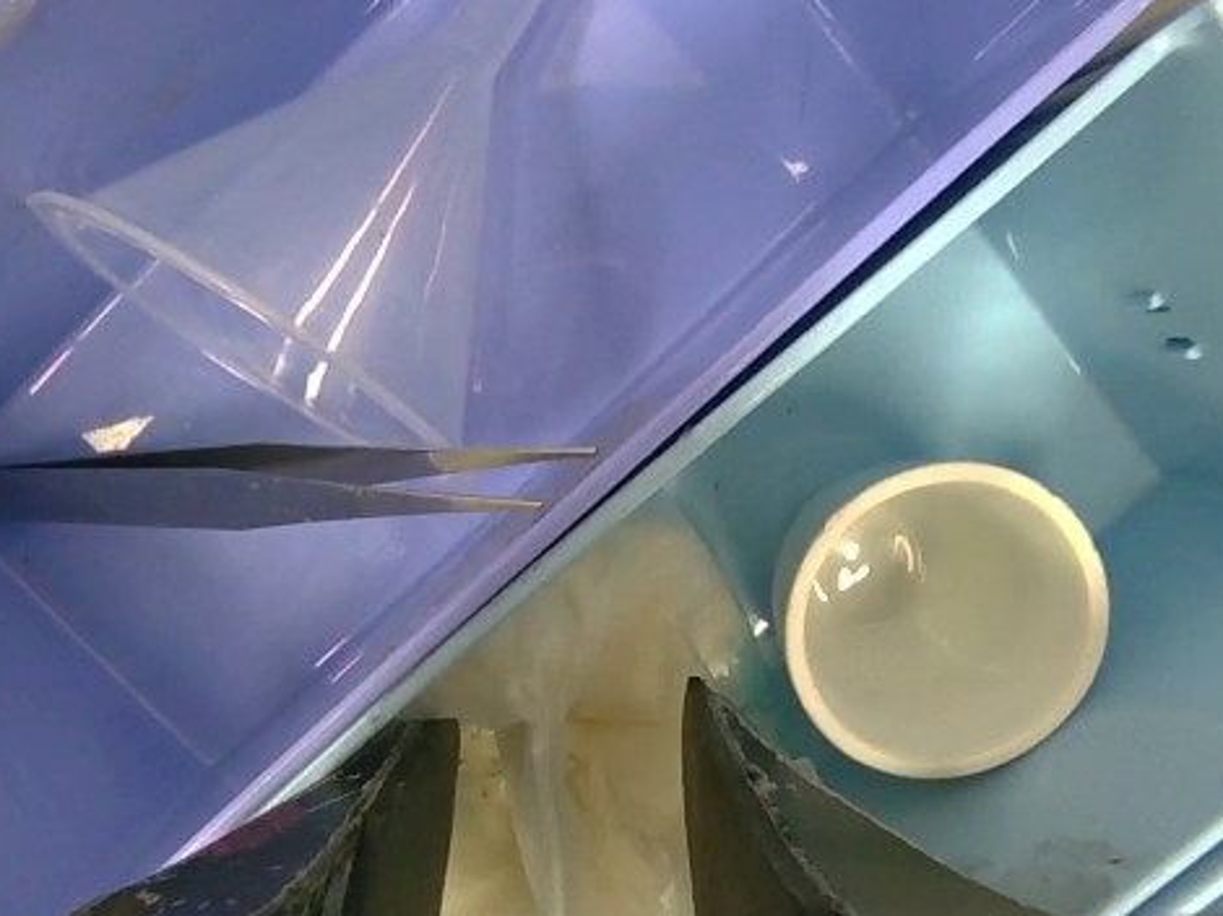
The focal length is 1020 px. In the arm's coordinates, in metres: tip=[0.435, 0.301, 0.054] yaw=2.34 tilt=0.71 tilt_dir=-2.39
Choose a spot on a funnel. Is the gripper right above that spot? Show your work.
Funnel: pixel (308, 243)
Spot straight below the gripper: (567, 698)
Error right in the picture ≈ -0.041 m
Error up in the picture ≈ 0.069 m
Picture right, in the arm's axes = (cos(yaw), sin(yaw)) = (cos(2.34), sin(2.34)) = (-0.696, 0.718)
Picture up, in the arm's axes = (-sin(yaw), cos(yaw)) = (-0.718, -0.696)
Move = error right × picture right + error up × picture up = -0.041 × (-0.696, 0.718) + 0.069 × (-0.718, -0.696) = (-0.021, -0.077) m
Target = tip + move = (0.435, 0.301) + (-0.021, -0.077) = (0.414, 0.224) m
Length of the move = √((-0.021)² + (-0.077)²) = 0.080 m
Lined up (within 0.02 m)? 0.080 ≥ 0.02, so no
